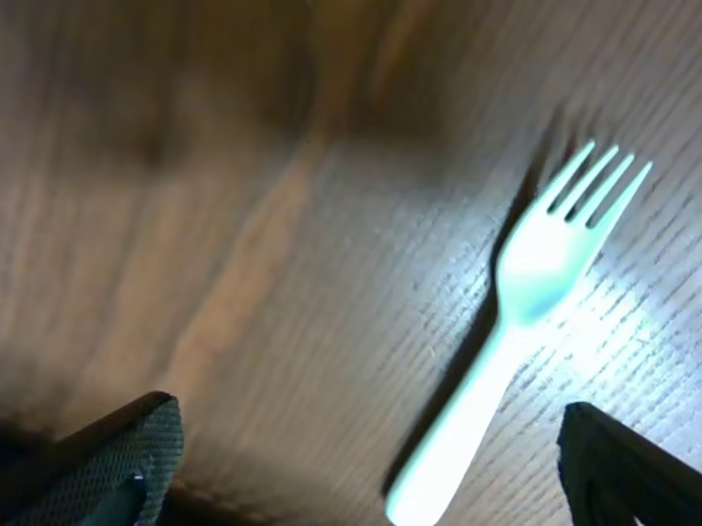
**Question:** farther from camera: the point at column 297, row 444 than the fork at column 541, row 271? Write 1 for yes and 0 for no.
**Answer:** 1

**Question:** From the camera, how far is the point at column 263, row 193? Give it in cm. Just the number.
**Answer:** 14.4

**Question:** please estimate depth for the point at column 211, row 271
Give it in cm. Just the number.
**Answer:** 15.8

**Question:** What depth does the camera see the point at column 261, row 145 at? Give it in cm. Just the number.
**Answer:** 13.8

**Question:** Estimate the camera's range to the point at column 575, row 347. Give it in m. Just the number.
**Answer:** 0.154

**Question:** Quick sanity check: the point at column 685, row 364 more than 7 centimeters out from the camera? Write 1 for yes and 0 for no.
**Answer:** 1

